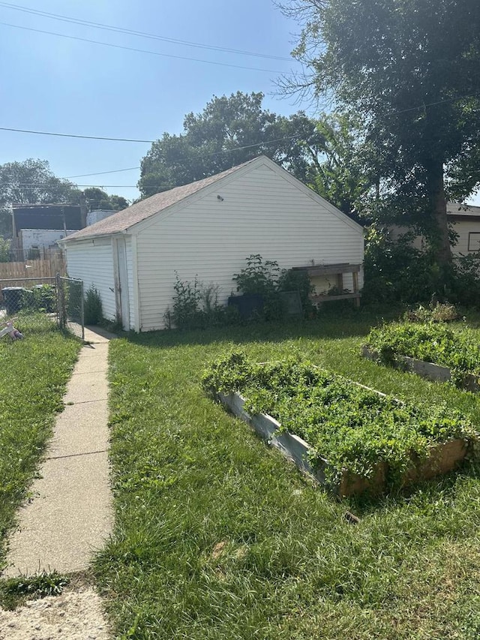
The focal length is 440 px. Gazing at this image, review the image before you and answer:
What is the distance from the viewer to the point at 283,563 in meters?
2.47

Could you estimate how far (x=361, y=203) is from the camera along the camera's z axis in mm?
15344

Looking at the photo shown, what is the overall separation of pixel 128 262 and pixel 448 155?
1002cm

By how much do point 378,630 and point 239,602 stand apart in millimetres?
669

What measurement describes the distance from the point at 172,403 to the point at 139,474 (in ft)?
5.41

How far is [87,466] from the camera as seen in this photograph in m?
3.83

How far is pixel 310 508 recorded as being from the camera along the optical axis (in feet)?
9.78

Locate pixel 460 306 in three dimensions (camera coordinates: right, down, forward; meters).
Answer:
(6.52, -0.40, 12.90)

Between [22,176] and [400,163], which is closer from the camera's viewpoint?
[400,163]

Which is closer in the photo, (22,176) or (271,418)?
(271,418)

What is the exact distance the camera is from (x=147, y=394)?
5.58m

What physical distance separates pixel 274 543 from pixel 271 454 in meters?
1.23

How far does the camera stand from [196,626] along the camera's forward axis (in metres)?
2.09

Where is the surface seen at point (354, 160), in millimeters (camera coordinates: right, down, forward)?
(3848, -5349, 14648)

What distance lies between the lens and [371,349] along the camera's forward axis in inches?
274

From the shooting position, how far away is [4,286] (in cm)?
1841

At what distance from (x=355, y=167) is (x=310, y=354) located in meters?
9.66

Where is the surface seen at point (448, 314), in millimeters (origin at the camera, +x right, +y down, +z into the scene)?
(4981, -125, 10383)

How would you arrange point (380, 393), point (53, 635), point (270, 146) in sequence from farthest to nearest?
point (270, 146), point (380, 393), point (53, 635)

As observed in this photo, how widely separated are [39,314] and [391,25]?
12.8 m

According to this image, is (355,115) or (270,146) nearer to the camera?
(355,115)

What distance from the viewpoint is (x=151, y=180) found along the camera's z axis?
43.3 meters

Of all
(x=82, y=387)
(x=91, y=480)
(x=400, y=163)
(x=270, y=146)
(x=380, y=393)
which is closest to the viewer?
(x=91, y=480)
